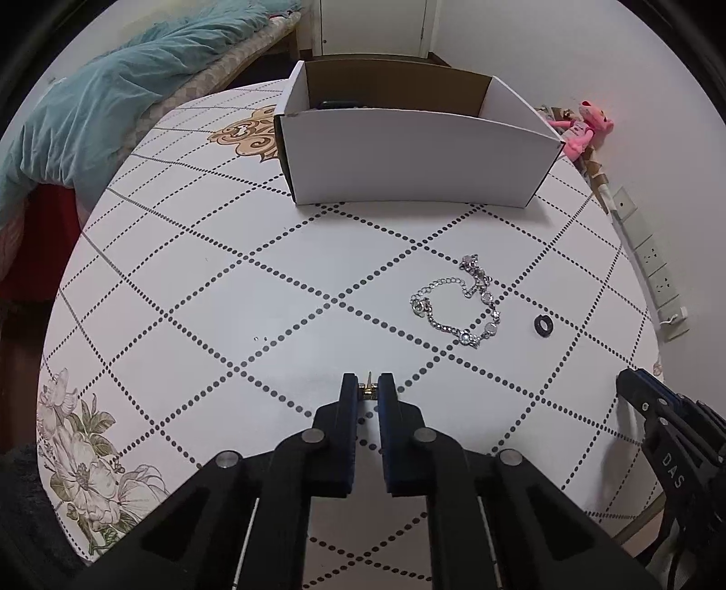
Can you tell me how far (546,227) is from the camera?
18.2 cm

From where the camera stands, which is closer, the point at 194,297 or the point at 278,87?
the point at 194,297

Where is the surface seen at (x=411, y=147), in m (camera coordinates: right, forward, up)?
(0.026, 0.138, 0.091)

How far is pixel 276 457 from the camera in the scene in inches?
2.64

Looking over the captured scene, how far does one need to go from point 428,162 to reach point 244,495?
7.16 inches

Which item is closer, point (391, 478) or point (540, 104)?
point (391, 478)

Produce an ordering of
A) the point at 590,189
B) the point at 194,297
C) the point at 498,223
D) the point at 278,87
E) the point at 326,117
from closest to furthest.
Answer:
the point at 326,117 → the point at 194,297 → the point at 498,223 → the point at 590,189 → the point at 278,87

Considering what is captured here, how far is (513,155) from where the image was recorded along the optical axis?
140 millimetres

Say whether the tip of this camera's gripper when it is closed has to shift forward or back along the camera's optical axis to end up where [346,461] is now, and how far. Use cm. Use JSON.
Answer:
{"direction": "back", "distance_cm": 6.0}

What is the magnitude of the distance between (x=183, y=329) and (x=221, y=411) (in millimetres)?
54

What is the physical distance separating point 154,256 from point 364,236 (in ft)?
0.502

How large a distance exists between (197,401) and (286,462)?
0.087 m

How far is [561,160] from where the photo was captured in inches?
9.22

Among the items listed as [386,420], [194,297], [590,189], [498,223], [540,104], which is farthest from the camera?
[540,104]

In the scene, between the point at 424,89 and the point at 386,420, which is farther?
the point at 424,89

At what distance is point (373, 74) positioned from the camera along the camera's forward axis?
17.6 cm

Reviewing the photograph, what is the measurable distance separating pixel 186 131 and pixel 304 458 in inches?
14.25

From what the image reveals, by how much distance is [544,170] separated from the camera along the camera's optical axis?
14.9 centimetres

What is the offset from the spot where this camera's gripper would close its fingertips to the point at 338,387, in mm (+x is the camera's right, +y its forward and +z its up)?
(-12, -1, -3)

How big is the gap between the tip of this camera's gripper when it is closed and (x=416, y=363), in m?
0.027

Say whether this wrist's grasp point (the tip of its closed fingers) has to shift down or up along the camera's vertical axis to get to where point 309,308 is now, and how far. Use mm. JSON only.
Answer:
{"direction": "up", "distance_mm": 35}

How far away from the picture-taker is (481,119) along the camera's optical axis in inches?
4.66

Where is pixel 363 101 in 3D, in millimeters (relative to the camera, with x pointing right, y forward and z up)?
(-2, 200, 186)

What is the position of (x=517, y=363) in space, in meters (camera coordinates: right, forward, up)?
(0.085, 0.137, -0.031)

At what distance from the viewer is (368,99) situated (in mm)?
199

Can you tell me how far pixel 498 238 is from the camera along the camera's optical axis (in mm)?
172

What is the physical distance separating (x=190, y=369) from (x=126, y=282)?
3.81 inches
